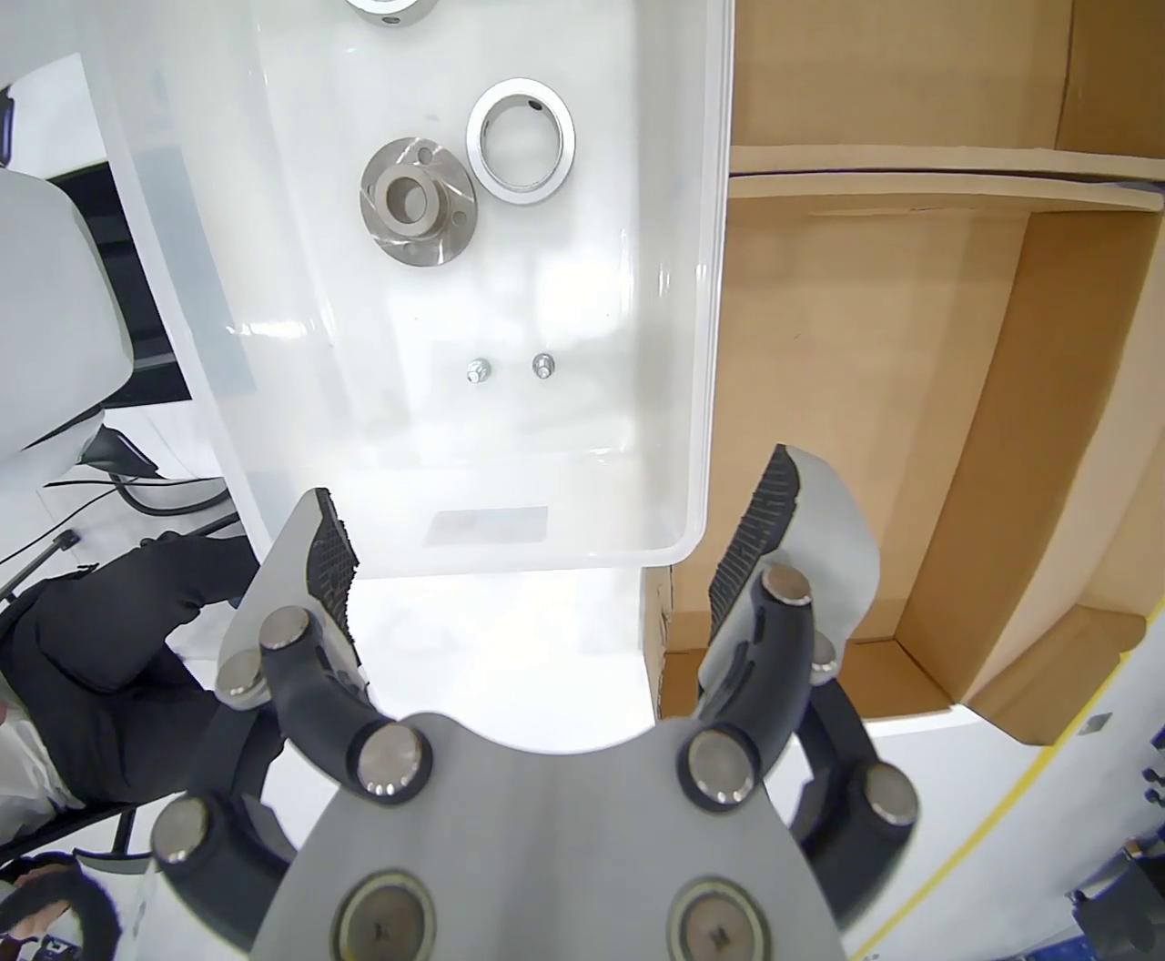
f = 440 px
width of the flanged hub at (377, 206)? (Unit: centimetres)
Approx. 5.5 centimetres
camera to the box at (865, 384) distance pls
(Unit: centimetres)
Approx. 25.0 centimetres
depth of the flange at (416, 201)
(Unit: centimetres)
Approx. 20.1 centimetres
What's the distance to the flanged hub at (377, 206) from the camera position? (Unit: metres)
Approx. 0.196 metres
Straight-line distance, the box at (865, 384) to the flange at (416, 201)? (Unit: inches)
Approx. 10.4 inches
